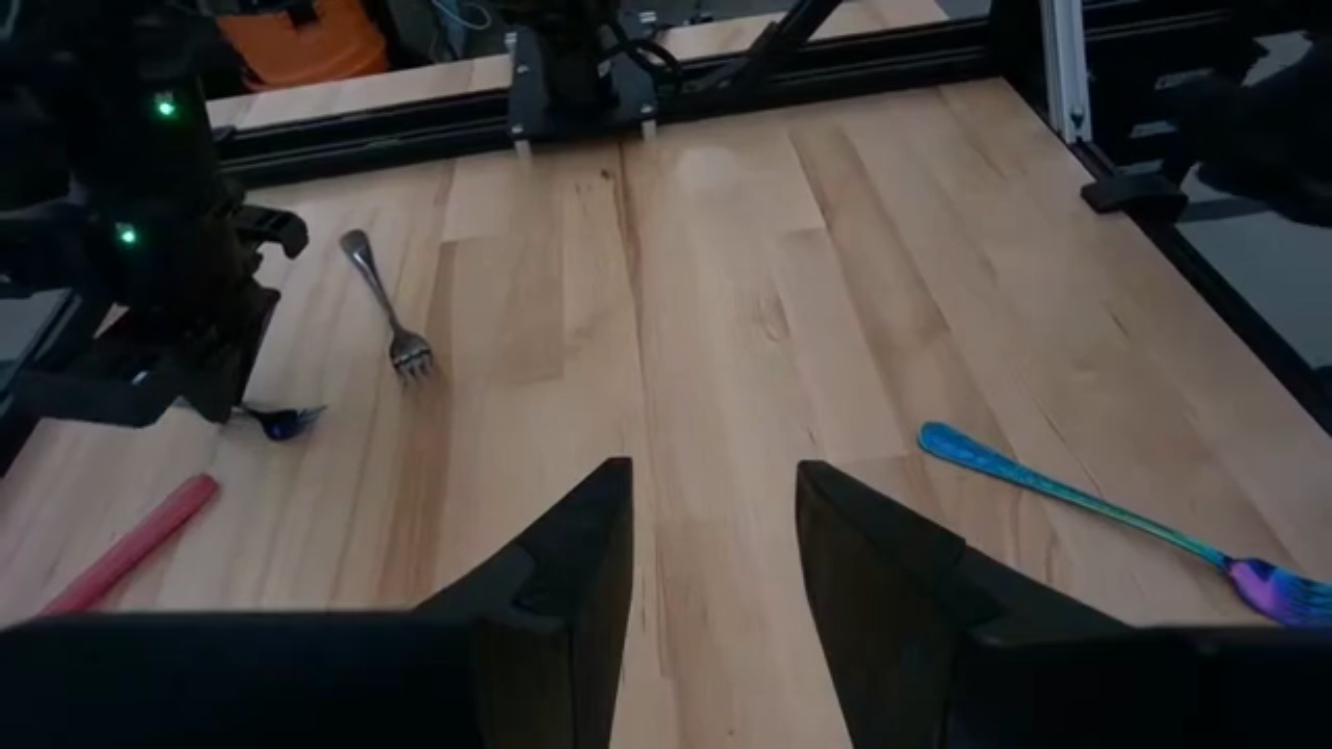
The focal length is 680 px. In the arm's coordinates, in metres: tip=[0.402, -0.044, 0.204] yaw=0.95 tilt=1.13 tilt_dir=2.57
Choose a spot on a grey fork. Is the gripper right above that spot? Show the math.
Grey fork: at (408, 346)
Spot straight below the gripper: below the image
Offset right in the image ≈ -0.197 m
Offset up in the image ≈ 0.254 m
Image right, in the arm's axes = (cos(yaw), sin(yaw)) = (cos(0.95), sin(0.95)) = (0.582, 0.813)
Image up, in the arm's axes = (-sin(yaw), cos(yaw)) = (-0.813, 0.582)
Move = offset right × image right + offset up × image up = -0.197 × (0.582, 0.813) + 0.254 × (-0.813, 0.582) = (-0.321, -0.012) m
Goal = tip + move = (0.402, -0.044) + (-0.321, -0.012) = (0.081, -0.056) m
Distance to move = √((-0.321)² + (-0.012)²) = 0.321 m
Lined up (within 0.02 m)? 0.321 ≥ 0.02, so no
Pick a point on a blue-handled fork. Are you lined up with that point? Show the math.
Blue-handled fork: at (1293, 600)
Spot straight below the gripper: below the image
Offset right in the image ≈ 0.228 m
Offset up in the image ≈ 0.067 m
Image right, in the arm's axes = (cos(yaw), sin(yaw)) = (cos(0.95), sin(0.95)) = (0.582, 0.813)
Image up, in the arm's axes = (-sin(yaw), cos(yaw)) = (-0.813, 0.582)
Move = offset right × image right + offset up × image up = 0.228 × (0.582, 0.813) + 0.067 × (-0.813, 0.582) = (0.078, 0.224) m
Goal = tip + move = (0.402, -0.044) + (0.078, 0.224) = (0.480, 0.180) m
Distance to move = √(0.078² + 0.224²) = 0.237 m
Lined up (within 0.02 m)? 0.237 ≥ 0.02, so no
